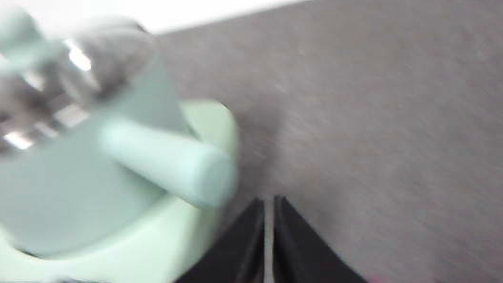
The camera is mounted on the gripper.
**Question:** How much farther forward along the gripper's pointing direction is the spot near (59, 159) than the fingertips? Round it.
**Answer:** 12 centimetres

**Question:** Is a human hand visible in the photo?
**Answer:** No

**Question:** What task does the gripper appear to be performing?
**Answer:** Reaching toward a pale object

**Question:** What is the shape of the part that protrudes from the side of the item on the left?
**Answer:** Roughly cylindrical

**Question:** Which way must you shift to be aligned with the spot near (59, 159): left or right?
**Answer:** left

